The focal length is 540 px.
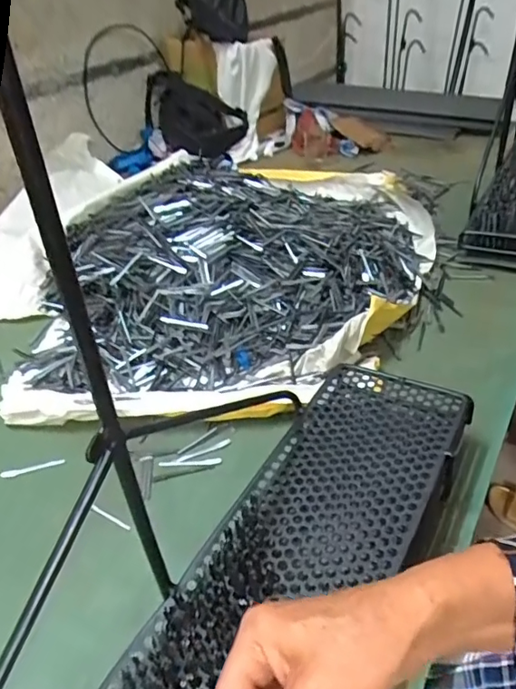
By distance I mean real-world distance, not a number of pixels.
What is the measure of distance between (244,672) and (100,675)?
0.23 m

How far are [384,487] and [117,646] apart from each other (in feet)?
0.85

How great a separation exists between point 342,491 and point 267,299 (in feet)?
1.23

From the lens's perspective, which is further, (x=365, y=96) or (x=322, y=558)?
(x=365, y=96)

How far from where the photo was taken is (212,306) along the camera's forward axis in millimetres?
779

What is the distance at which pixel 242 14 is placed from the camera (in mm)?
1321

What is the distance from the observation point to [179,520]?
519 mm

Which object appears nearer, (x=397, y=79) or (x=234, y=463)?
(x=234, y=463)

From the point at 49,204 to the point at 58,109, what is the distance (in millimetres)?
1213

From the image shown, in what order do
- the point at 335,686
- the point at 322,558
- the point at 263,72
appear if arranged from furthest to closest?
1. the point at 263,72
2. the point at 322,558
3. the point at 335,686

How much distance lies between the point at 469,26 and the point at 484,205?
1.45 metres

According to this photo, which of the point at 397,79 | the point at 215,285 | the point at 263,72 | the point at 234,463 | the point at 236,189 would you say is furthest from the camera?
the point at 397,79

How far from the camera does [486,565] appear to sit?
269 mm

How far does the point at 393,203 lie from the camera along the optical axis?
1.07 m

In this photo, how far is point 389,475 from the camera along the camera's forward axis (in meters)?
0.47

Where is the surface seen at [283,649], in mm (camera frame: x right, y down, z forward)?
(12, 146, 249)

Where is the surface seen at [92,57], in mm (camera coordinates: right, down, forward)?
(-391, -680, 1335)

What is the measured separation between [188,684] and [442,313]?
1.965ft

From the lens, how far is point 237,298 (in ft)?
2.54

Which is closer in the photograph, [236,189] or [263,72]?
[236,189]

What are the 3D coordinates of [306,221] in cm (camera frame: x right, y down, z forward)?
(8.1, -20.5, 90.6)

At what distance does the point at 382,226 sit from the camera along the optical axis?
97.8cm

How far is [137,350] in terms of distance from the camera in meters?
0.73
